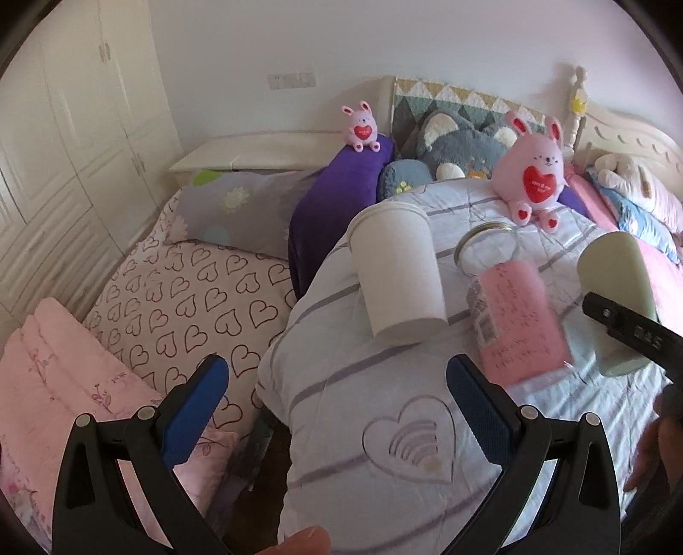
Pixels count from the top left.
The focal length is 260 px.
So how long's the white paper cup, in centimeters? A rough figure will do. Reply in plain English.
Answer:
Roughly 11 cm at its longest.
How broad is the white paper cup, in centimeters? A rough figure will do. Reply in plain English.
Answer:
I'd estimate 6 cm.
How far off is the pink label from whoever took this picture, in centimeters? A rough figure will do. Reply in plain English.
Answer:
The depth is 15 cm.
